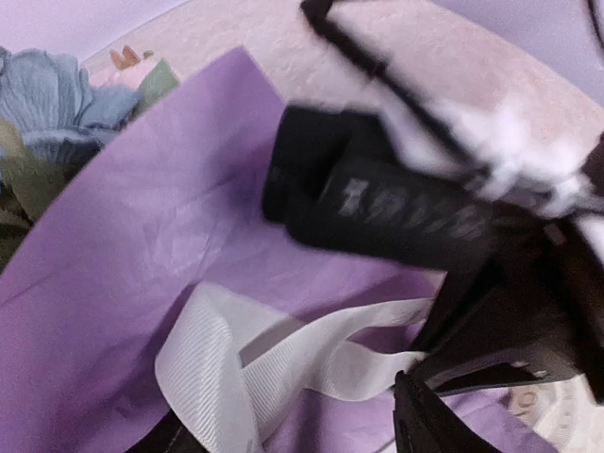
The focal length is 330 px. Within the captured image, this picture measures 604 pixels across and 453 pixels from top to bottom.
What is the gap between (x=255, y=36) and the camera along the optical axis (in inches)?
11.79

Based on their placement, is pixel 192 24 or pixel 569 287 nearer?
pixel 569 287

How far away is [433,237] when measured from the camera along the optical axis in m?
0.061

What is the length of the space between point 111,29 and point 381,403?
1.516 feet

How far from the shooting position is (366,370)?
122 millimetres

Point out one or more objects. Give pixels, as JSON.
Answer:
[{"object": "cream ribbon", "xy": [236, 363]}]

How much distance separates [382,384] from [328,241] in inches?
3.59

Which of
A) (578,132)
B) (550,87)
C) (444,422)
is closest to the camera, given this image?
(444,422)

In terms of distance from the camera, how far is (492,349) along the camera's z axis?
86mm

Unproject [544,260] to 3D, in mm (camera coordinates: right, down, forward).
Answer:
(67, 9, 76)

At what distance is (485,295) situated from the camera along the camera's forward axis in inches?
3.64

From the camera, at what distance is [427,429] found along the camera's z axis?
0.211ft

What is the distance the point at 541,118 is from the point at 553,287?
29.0 centimetres

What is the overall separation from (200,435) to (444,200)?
7.4 centimetres

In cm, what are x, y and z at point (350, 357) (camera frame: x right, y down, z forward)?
(1.9, 5.2, 12.7)

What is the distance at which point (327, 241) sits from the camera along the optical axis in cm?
6.3

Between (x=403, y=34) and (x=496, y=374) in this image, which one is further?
(x=403, y=34)

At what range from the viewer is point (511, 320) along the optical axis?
3.18 inches
